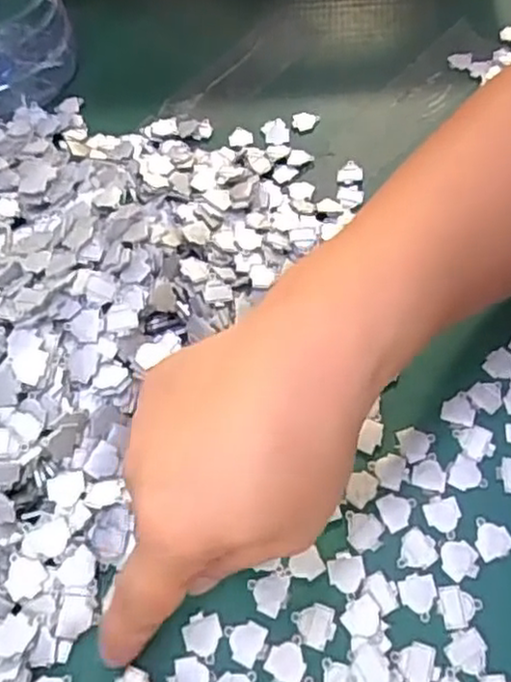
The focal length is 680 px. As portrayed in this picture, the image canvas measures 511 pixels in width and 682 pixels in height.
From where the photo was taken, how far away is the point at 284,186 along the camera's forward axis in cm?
37.2

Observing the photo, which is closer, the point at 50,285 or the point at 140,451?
the point at 140,451

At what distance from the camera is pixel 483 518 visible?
280 mm

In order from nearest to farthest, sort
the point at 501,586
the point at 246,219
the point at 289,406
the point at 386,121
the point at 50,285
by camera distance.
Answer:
the point at 289,406, the point at 501,586, the point at 50,285, the point at 246,219, the point at 386,121

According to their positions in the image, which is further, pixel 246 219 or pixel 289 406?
pixel 246 219

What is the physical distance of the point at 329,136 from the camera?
0.388 meters

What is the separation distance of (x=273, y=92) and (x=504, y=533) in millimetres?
282

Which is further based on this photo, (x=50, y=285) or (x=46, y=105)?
(x=46, y=105)

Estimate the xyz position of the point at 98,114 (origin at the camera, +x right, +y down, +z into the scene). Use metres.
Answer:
(-0.099, -0.143, 0.421)

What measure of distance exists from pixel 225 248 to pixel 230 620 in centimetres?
15.9

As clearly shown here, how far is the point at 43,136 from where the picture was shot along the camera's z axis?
16.03 inches

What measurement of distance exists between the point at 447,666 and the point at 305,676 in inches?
1.98

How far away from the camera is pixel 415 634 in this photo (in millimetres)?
265

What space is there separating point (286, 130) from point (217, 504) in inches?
9.75

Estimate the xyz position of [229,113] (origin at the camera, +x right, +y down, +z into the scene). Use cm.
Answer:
(-1.6, -14.0, 40.6)

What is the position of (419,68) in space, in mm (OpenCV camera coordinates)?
(105, -174, 412)

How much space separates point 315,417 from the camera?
0.707 ft

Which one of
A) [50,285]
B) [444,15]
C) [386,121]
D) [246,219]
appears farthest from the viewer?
[444,15]

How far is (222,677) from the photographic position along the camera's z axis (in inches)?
10.53

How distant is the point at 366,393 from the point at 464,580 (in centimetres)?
9.9

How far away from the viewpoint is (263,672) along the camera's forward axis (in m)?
0.266

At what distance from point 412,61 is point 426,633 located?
1.062ft

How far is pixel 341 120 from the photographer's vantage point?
39.4cm
